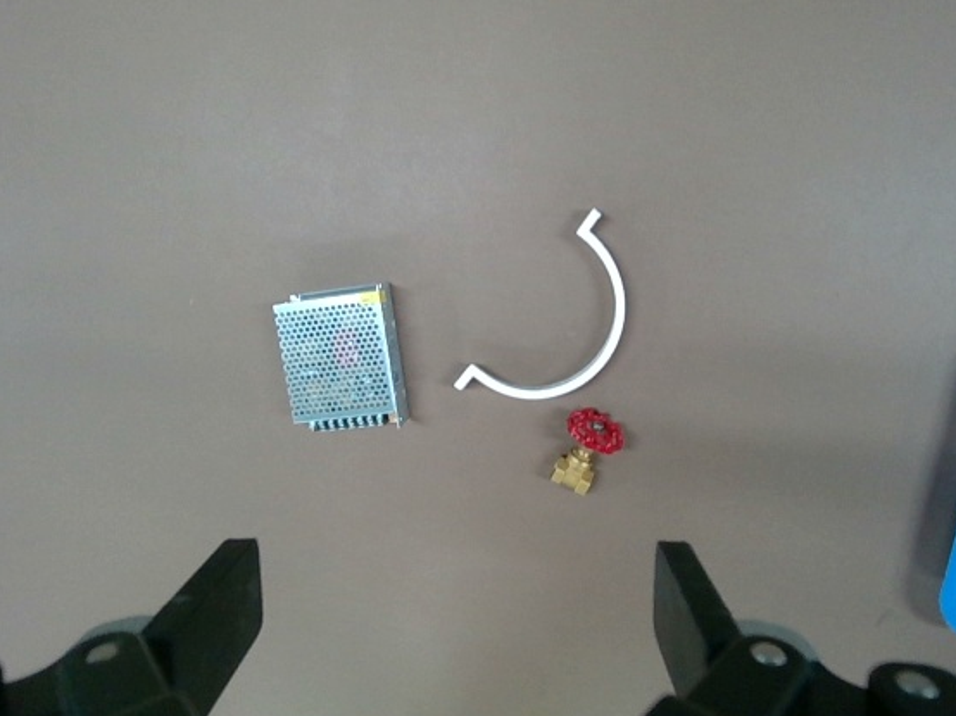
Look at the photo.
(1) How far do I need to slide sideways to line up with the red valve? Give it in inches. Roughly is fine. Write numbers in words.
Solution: Right by four inches.
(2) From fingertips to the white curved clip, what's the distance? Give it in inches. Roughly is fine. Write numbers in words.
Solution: Seventeen inches.
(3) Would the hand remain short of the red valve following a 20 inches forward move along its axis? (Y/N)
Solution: N.
